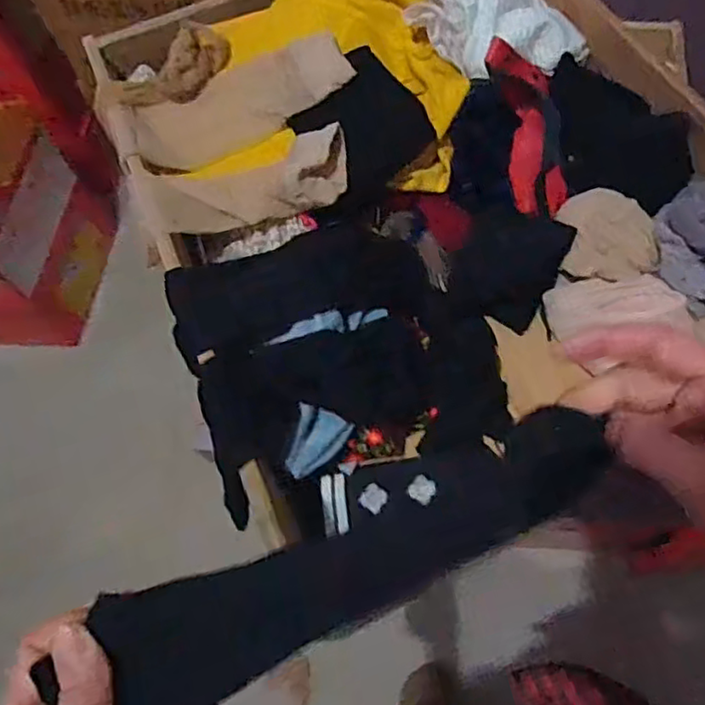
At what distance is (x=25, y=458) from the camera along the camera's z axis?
1481mm

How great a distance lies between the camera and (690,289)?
16.51 inches

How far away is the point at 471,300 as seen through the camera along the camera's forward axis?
1.546 ft

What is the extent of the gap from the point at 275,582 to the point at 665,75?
1.440 ft

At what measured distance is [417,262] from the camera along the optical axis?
473 mm

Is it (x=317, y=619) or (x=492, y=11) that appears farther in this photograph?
(x=492, y=11)

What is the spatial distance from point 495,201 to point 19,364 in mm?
1210

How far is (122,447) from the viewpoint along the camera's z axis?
1592 millimetres

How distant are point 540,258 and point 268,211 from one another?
0.203 meters

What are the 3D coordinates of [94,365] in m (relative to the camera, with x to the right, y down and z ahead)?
(-0.527, 0.017, 1.444)

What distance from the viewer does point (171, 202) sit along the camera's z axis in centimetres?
44.7

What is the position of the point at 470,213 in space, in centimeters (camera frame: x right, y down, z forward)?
(9.3, -10.8, 47.7)

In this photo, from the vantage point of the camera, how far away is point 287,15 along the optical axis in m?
0.489

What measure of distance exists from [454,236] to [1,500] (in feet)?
4.305

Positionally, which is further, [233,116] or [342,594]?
[233,116]

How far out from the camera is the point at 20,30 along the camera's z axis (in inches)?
40.77

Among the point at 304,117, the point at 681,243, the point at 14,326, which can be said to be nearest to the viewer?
the point at 681,243

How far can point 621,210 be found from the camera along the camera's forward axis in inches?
17.30

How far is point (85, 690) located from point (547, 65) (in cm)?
48.9

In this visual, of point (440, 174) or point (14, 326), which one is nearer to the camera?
point (440, 174)

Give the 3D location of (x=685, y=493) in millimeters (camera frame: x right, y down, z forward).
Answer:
(134, 56, 248)

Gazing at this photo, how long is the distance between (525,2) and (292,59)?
201 millimetres

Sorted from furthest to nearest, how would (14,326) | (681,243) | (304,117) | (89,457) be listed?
(89,457) > (14,326) > (304,117) > (681,243)
